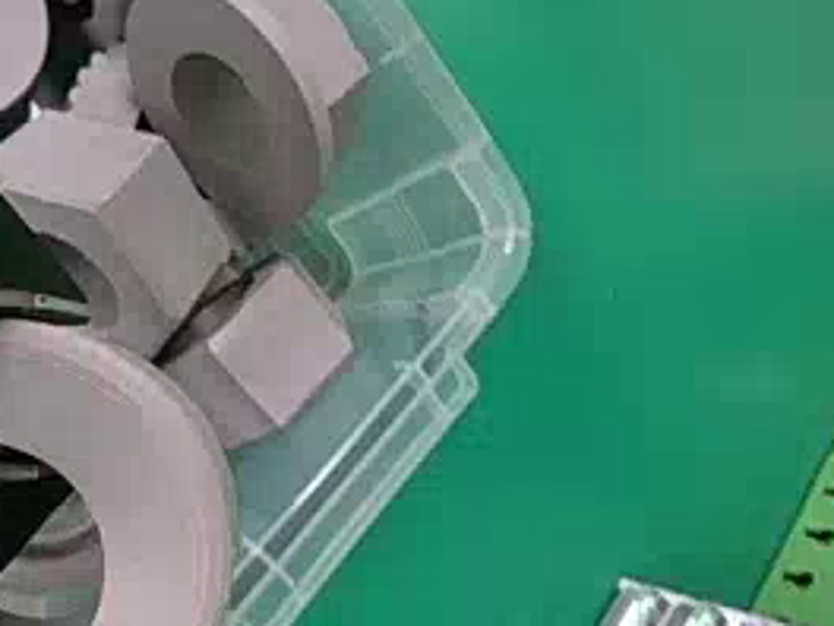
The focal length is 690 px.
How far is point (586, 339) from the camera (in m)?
0.508
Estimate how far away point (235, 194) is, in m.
0.290
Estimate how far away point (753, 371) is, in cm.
60.6
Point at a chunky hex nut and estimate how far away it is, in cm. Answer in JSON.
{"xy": [93, 181], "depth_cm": 22.9}
